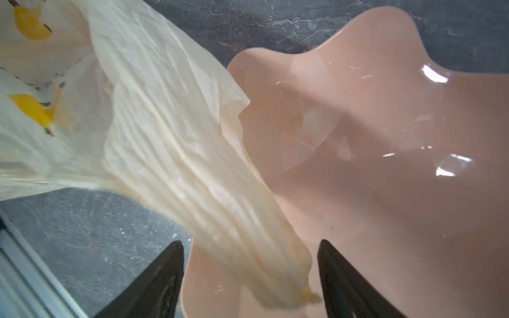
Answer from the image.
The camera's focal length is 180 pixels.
Check whether the pink wavy-edged plate seen at [385, 124] lies right of the TCP. (Y/N)
Y.
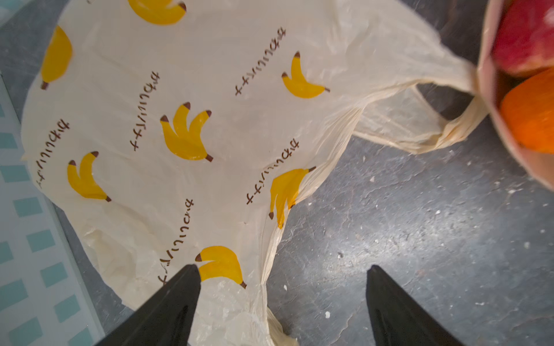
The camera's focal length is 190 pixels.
Check whether the plastic bag seen at [210, 89] lies right of the TCP. (Y/N)
N.
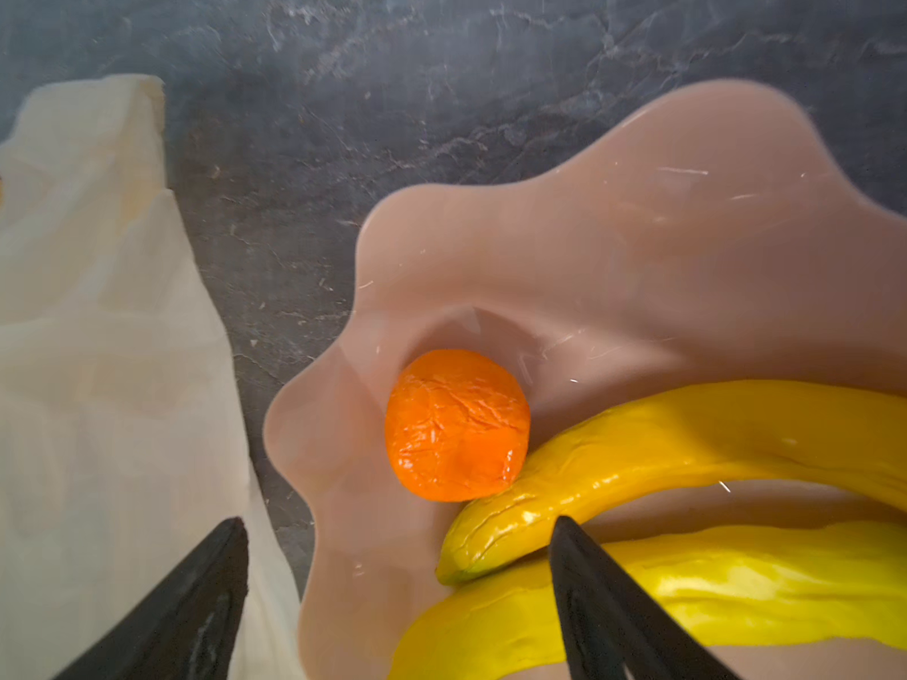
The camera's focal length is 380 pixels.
Check whether the pink wavy plate seen at [630, 237] lies right of the TCP. (Y/N)
Y.
